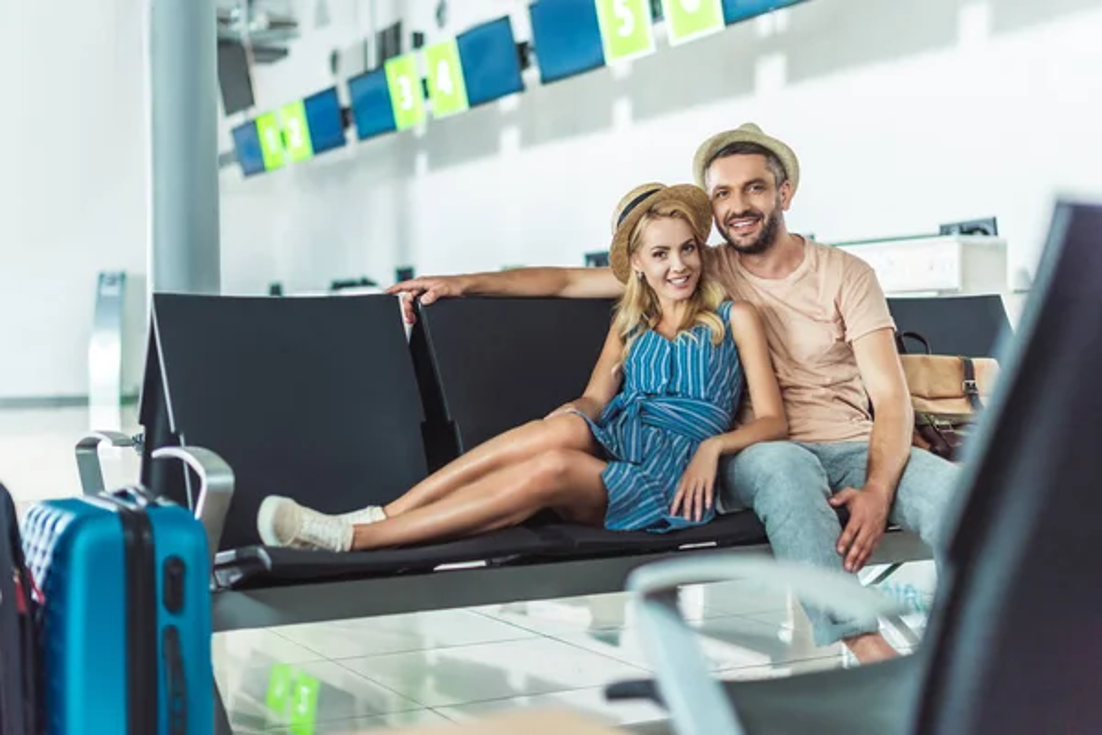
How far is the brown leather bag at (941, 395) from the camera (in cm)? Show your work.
Edges: (898, 332), (953, 459)
True span ~ 34.4 cm
Span in pixels = sqrt((953 - 898)**2 + (459 - 332)**2) = 138 px
Focal length ~ 1330 px
Depth = focal length * true span / span in pixels = 1330 * 34.4 / 138 = 331.5 cm
